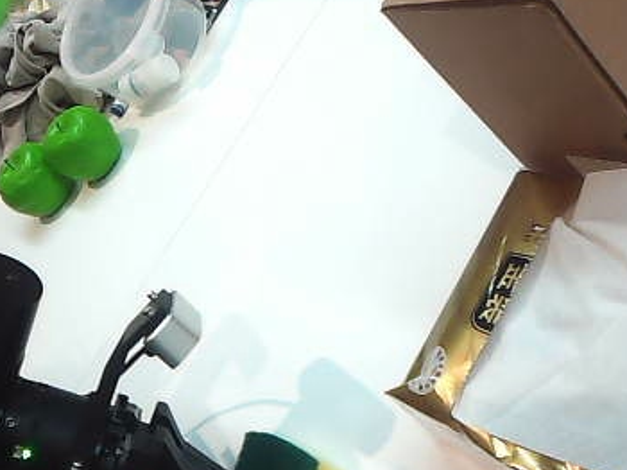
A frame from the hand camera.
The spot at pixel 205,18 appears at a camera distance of 0.912 meters.
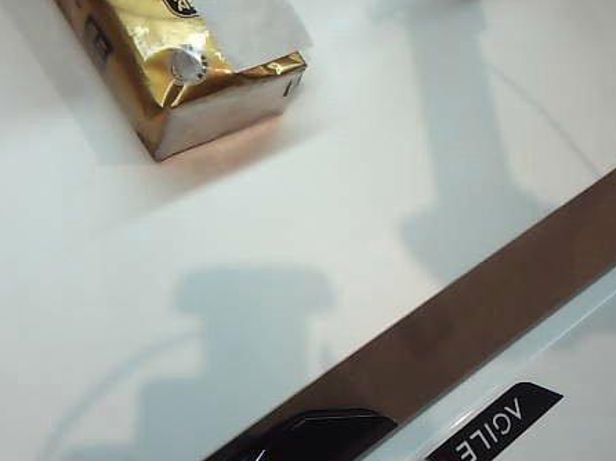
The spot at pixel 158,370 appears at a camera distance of 0.352 meters.
